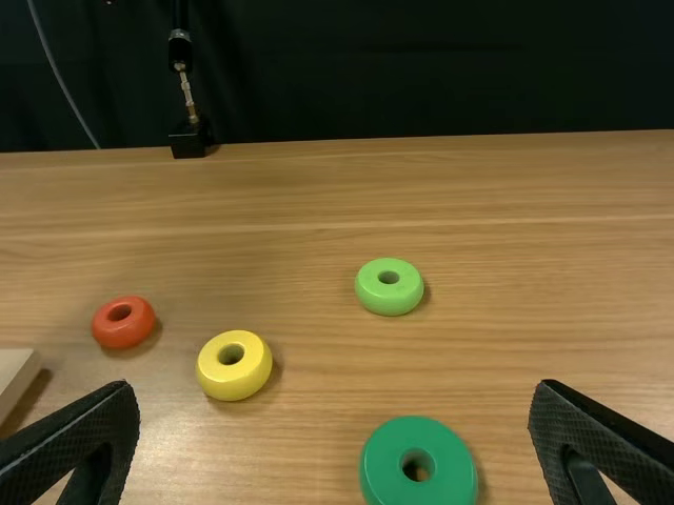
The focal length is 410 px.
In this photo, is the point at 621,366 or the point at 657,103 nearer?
the point at 621,366

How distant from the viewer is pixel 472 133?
0.65 m

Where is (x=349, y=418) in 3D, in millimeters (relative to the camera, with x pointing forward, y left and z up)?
(245, -11, -99)

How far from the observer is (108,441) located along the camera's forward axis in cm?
8.4

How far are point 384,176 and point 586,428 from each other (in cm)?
44.5

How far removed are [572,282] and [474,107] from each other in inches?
15.33

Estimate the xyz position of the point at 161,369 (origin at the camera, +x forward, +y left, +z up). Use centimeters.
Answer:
(28.2, 11.7, -8.0)

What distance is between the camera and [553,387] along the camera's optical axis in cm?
8.5

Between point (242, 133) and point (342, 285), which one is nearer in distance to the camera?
point (342, 285)

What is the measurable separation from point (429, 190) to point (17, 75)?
2.226 feet

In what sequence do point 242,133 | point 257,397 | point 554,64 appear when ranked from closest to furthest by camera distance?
point 257,397 → point 554,64 → point 242,133

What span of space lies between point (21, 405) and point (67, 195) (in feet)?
1.06

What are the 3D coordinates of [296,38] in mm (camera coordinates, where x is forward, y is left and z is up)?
(596, 50, 318)

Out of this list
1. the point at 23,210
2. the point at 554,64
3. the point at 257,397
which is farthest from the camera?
the point at 554,64

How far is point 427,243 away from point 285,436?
219 millimetres

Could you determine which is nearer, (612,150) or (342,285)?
(342,285)

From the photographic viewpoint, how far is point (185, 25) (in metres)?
0.56

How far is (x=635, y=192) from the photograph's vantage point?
0.44m

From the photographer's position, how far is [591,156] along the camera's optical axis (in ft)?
1.69

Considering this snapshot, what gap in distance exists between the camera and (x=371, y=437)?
0.21m

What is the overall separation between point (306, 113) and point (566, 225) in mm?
422

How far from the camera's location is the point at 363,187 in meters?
0.48

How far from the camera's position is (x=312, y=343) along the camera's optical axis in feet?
0.96
